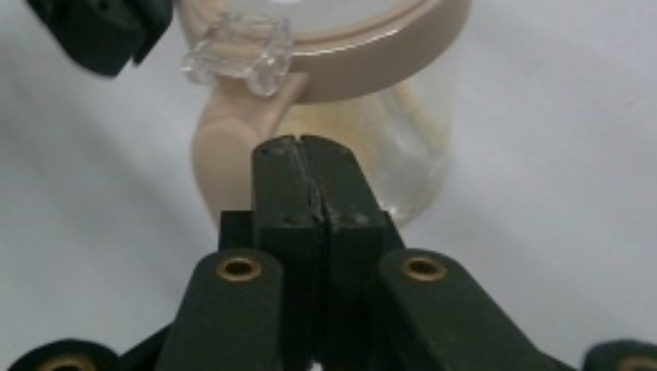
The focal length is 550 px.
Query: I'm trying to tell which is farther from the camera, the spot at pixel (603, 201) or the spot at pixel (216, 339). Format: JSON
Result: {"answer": "spot at pixel (603, 201)"}
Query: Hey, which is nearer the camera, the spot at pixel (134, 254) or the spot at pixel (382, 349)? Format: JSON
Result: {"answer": "spot at pixel (382, 349)"}
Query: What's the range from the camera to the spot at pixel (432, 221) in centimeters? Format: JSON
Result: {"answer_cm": 19.8}
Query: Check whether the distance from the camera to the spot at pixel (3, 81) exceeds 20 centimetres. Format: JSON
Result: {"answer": true}
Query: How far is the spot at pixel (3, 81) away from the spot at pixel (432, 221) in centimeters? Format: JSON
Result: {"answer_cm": 22.9}
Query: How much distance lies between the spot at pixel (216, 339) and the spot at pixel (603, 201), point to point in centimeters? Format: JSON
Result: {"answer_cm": 17.2}
